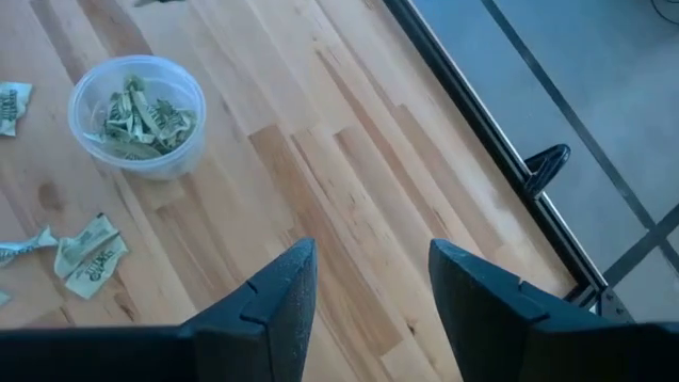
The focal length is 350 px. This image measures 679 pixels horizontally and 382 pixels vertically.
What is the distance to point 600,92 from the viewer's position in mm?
1825

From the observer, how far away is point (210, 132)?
1.300ft

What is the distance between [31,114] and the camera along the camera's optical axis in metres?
0.357

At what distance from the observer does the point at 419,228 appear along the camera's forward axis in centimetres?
42.4

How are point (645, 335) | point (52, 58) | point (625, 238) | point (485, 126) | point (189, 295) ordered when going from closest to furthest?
point (645, 335)
point (189, 295)
point (52, 58)
point (485, 126)
point (625, 238)

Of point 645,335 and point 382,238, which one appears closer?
point 645,335

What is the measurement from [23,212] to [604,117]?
227.5 cm

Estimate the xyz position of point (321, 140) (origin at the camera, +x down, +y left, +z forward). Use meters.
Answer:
(-0.062, 0.022, 0.425)

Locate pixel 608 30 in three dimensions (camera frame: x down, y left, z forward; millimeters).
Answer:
(-939, -1572, 1976)

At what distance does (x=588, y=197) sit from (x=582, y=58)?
817 millimetres

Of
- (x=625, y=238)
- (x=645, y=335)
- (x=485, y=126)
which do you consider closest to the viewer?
(x=645, y=335)

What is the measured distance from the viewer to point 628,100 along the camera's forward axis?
185.9 cm

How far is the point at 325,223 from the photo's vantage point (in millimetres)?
398

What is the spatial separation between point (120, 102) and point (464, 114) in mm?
410

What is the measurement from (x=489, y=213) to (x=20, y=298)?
510mm

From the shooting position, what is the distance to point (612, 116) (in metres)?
1.799

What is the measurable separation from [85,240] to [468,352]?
0.374 metres

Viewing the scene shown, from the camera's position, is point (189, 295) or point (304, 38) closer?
point (189, 295)

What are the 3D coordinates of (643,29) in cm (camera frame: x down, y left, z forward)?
(-98.4, -184.9, 205.5)

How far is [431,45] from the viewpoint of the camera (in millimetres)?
486

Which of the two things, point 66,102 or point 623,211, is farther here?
point 623,211

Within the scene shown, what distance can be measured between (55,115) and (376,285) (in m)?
0.388

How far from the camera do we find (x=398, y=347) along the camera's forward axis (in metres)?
0.380
